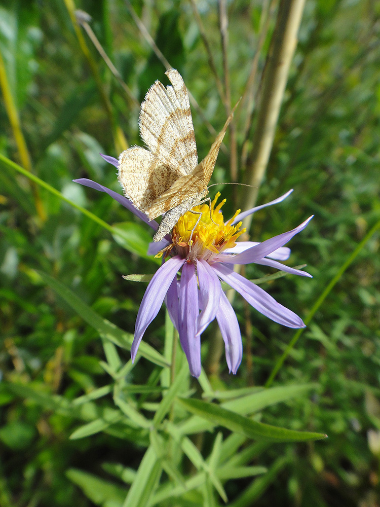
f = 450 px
[request] How broad is the galatella dahurica flower at (206, 277) in centimeters?
[reply] 3.0 centimetres
[request] Can u tell how long the yellow disc floret at (203, 232) is
(Unit: centimeters)
[reply] 1.2 centimetres
[request] How far is the moth at (166, 156) from the yellow disc floret at (203, 232) in centimeters?
[reply] 1.1 centimetres
